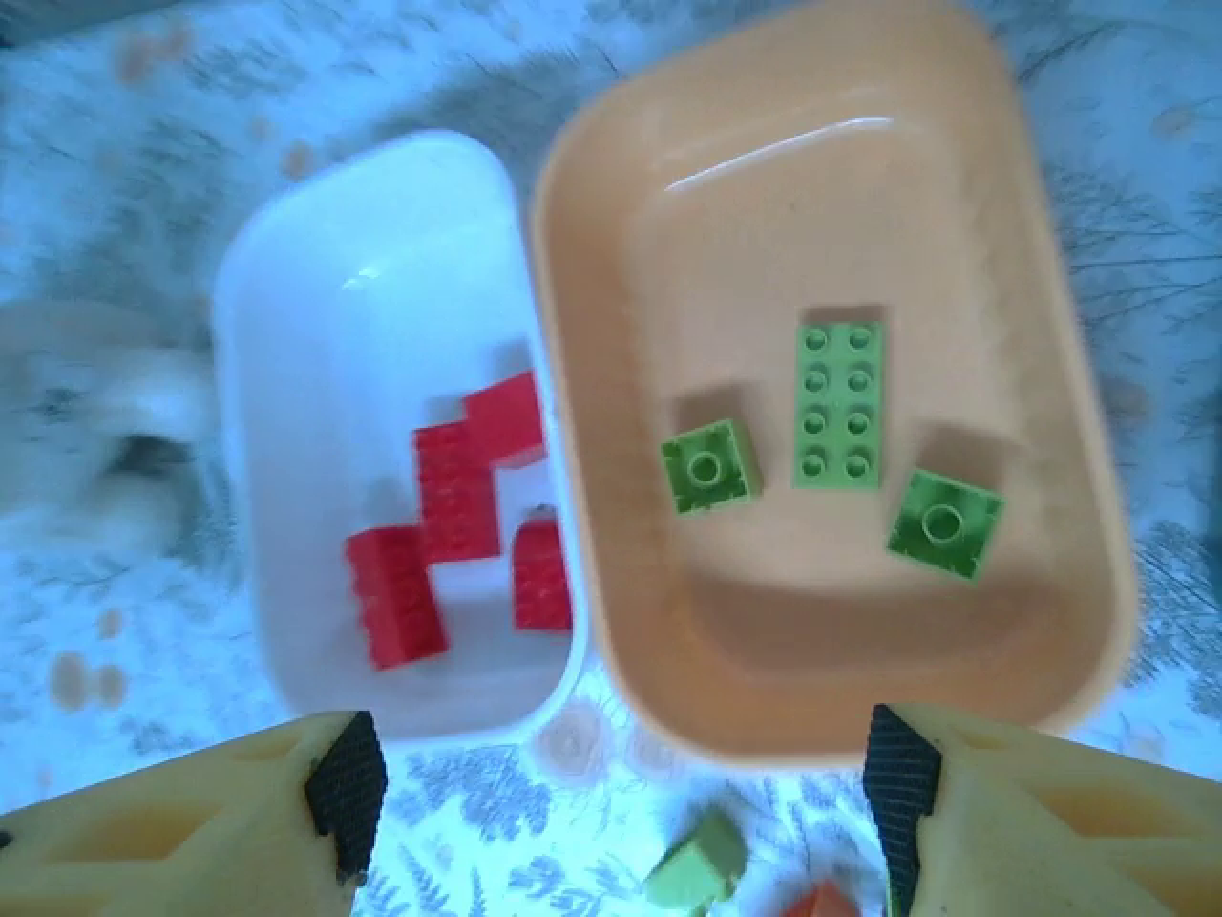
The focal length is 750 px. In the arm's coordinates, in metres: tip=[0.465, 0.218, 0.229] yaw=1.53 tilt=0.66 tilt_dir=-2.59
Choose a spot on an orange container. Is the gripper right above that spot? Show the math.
Orange container: at (764, 172)
Going straight down, the gripper lands at: (839, 593)
Gap right in the image ≈ -0.021 m
Gap up in the image ≈ 0.172 m
Image right, in the arm's axes = (cos(yaw), sin(yaw)) = (cos(1.53), sin(1.53)) = (0.041, 0.999)
Image up, in the arm's axes = (-sin(yaw), cos(yaw)) = (-0.999, 0.041)
Move = gap right * image right + gap up * image up = -0.021 * (0.041, 0.999) + 0.172 * (-0.999, 0.041) = (-0.173, -0.014) m
New position = tip + move = (0.465, 0.218) + (-0.173, -0.014) = (0.292, 0.204) m
Distance to move = sqrt((-0.173)^2 + (-0.014)^2) = 0.174 m
Lined up (within 0.02 m)? 0.174 >= 0.02, so no
